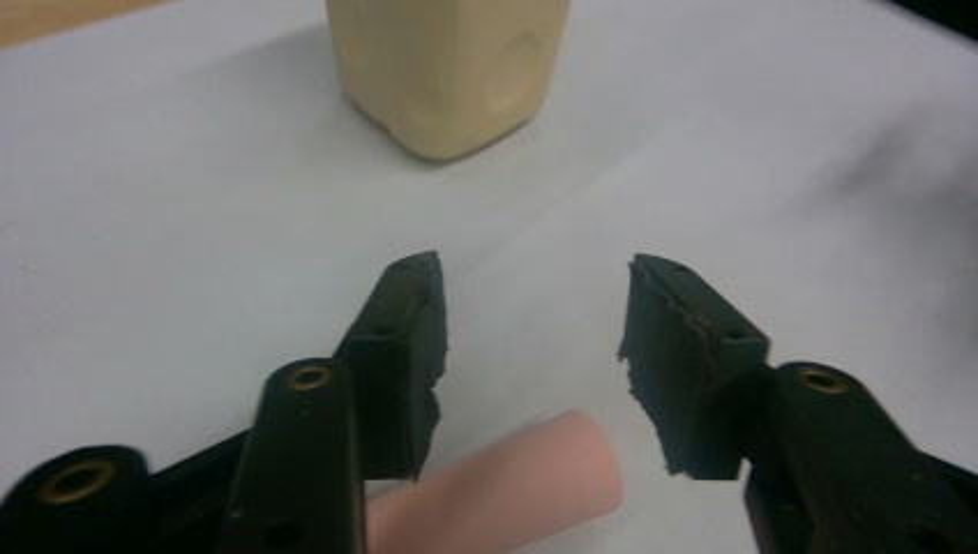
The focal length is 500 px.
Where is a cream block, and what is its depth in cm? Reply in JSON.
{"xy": [444, 61], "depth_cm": 18.0}
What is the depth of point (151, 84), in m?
0.237
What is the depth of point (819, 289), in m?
0.218
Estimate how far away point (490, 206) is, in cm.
22.1
